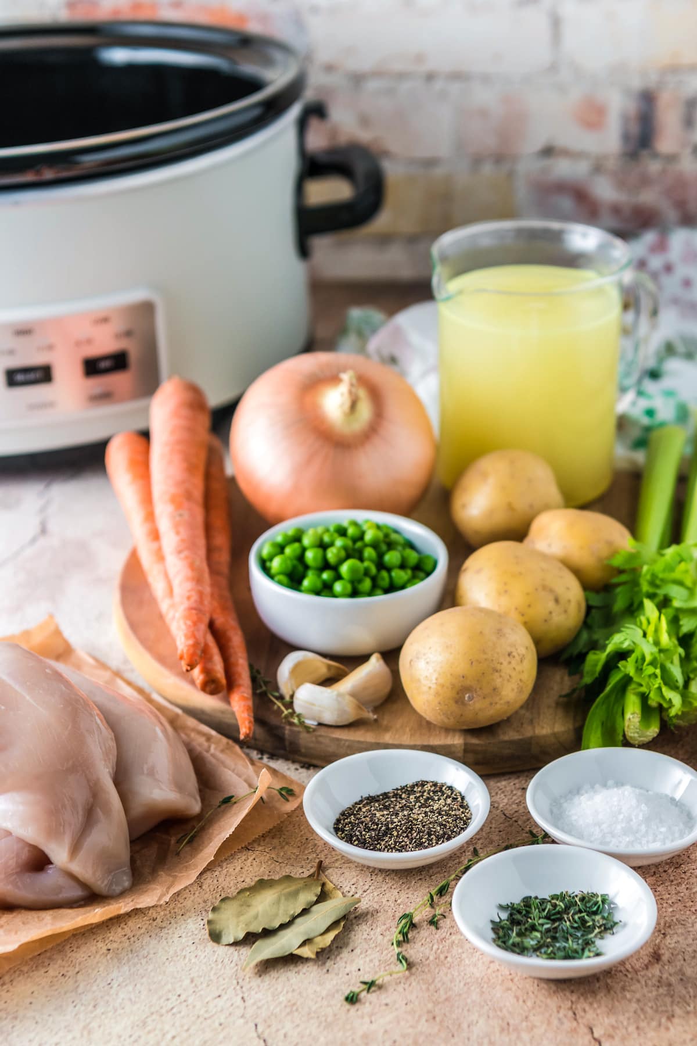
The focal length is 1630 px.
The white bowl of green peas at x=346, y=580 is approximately 3.6 inches in width.
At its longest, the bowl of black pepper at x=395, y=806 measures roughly 3.0 inches.
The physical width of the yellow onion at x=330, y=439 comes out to 4.1 inches.
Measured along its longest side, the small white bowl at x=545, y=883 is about 3.1 inches.
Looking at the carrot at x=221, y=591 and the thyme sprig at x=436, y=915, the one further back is the carrot.
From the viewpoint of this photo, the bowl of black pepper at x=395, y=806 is 26.5 inches away.
